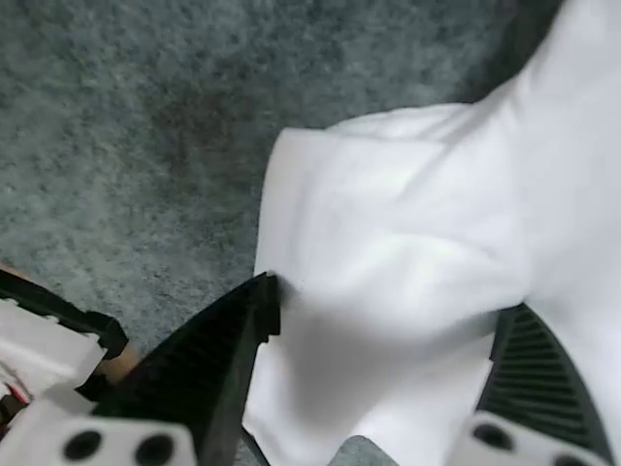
is the spot at (154, 31) closer than 4 centimetres to the camera
Write 1 for yes and 0 for no.

0

In terms of distance from the camera, by what margin does the spot at (67, 324) exceed the spot at (119, 146)? Measure in centimeters. Digits only.

4.5

which is deeper the spot at (185, 272) or the spot at (527, 419)

spot at (185, 272)

Estimate the distance between the camera and the spot at (384, 124). Measure in centimeters. Digits only.

8.8

I'm checking: the spot at (369, 109) further than 20 centimetres from the camera? Write 1 for yes and 0 for no.

0

Quick check: how far is the spot at (154, 31) from the spot at (384, 124)? Measure in centimeters. Digits only.

4.9

dist the spot at (527, 419) to the spot at (67, 324)? Measure in centimeters. Digits only.

14.0

